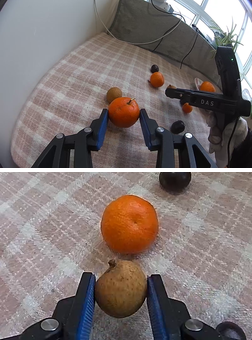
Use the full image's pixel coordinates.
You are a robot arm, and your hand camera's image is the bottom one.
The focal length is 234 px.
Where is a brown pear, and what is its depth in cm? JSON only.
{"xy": [121, 294], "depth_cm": 10.8}
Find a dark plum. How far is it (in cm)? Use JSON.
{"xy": [175, 176], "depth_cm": 16.7}
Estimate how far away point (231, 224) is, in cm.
15.1
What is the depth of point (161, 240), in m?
0.158
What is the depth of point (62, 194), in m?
0.197
